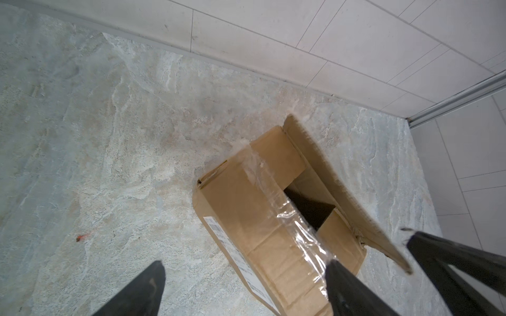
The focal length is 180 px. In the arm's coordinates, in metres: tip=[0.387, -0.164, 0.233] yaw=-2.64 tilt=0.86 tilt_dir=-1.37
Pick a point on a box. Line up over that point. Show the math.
Box: pixel (278, 236)
Spot straight below the gripper: (198, 248)
Offset right in the picture ≈ 0.057 m
Offset up in the picture ≈ 0.015 m
Picture right, in the arm's axes = (cos(yaw), sin(yaw)) = (cos(-2.64), sin(-2.64)) = (-0.877, -0.481)
Picture up, in the arm's axes = (-sin(yaw), cos(yaw)) = (0.481, -0.877)
Move = offset right × picture right + offset up × picture up = 0.057 × (-0.877, -0.481) + 0.015 × (0.481, -0.877) = (-0.043, -0.041) m
Target = tip + move = (0.387, -0.164) + (-0.043, -0.041) = (0.344, -0.205) m
Distance to move = √((-0.043)² + (-0.041)²) = 0.059 m
Lined up before moving (within 0.02 m)? 0.059 ≥ 0.02, so no
